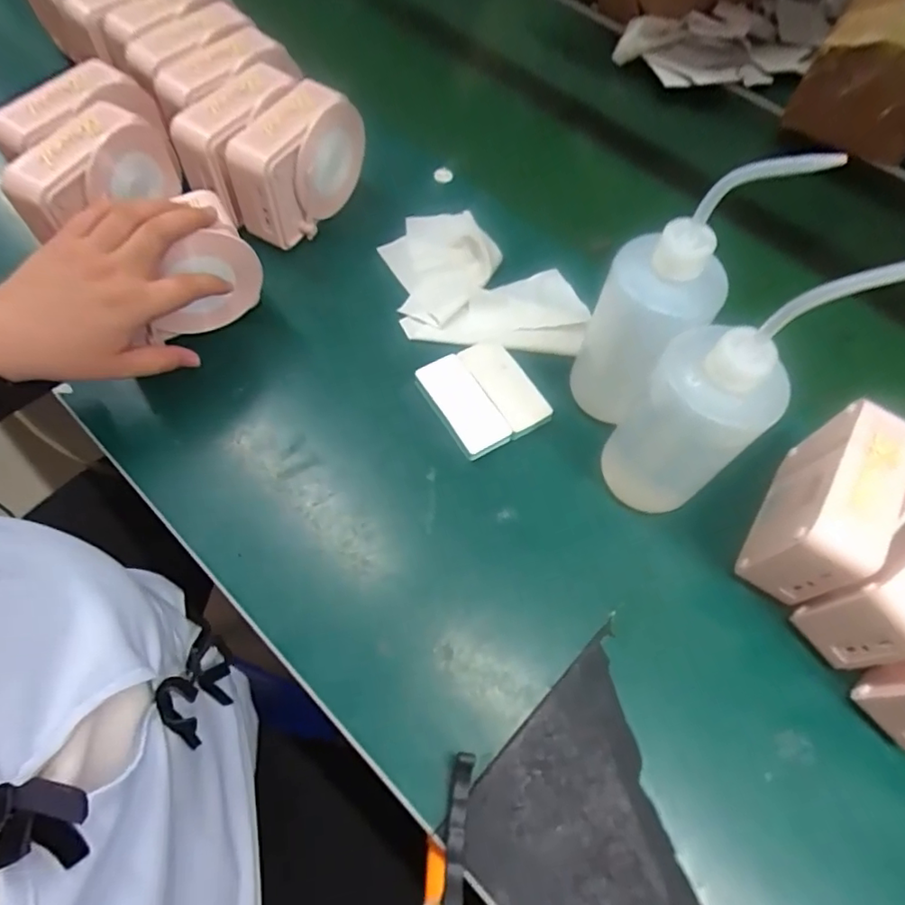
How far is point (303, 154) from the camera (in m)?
0.510
